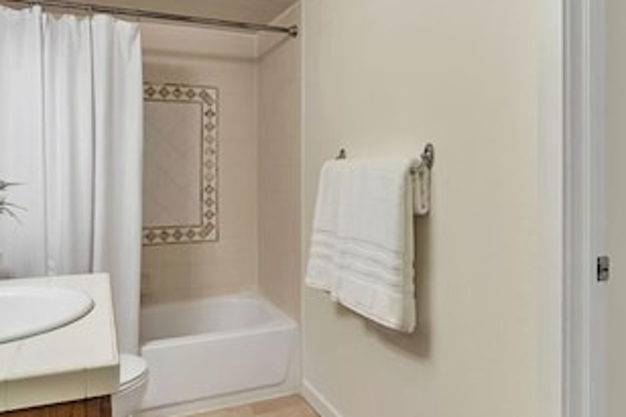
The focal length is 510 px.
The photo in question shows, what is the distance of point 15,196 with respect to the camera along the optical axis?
7.37 feet

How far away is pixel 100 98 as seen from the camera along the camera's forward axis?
93.1 inches

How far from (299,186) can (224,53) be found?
115 cm

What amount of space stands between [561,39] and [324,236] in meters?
1.25

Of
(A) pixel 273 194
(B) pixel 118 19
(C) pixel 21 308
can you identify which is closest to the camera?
(C) pixel 21 308

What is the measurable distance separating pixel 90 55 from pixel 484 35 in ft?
5.91

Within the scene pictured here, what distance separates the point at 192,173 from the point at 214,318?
3.03 ft

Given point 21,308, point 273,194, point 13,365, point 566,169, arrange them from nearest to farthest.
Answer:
point 13,365
point 566,169
point 21,308
point 273,194

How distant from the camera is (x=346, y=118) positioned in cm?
221

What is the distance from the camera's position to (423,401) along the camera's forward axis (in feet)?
5.89

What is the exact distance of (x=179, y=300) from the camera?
331cm

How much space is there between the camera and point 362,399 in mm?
2195

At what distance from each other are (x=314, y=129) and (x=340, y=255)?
2.63 feet

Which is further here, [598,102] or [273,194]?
[273,194]

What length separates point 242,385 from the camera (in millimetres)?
2681

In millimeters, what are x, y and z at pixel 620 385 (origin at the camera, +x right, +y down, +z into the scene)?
(854, 480, 1449)

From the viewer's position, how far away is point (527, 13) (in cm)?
125

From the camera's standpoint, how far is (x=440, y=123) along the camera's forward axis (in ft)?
5.28

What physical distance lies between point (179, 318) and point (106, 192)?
1.11m

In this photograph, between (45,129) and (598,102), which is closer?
(598,102)

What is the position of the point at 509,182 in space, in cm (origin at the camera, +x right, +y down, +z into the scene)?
(52, -8, 135)

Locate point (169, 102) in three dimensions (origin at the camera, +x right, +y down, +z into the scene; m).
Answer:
(-0.89, -0.68, 3.18)

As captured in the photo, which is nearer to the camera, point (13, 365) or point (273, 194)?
point (13, 365)
